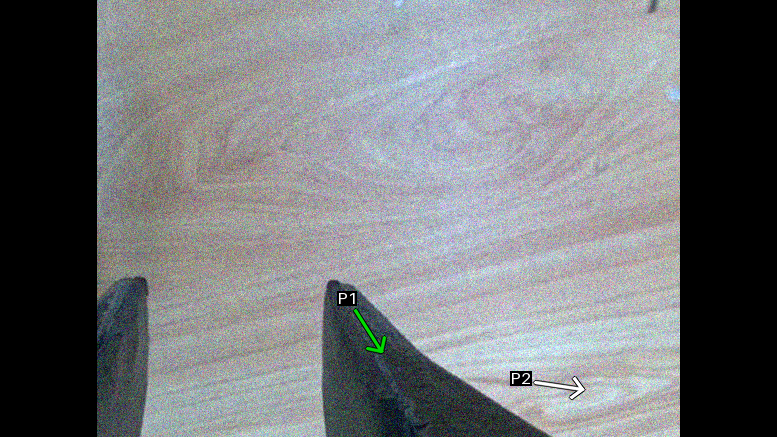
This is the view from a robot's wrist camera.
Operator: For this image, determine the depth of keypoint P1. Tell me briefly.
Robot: Keypoint P1 is at a depth of 11.2 cm.
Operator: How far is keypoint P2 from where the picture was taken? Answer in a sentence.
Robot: The picture puts keypoint P2 at a depth of 27.4 cm.
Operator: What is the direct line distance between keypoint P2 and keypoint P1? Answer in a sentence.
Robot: Measured point to point, keypoint P2 and keypoint P1 are 17.6 cm apart.
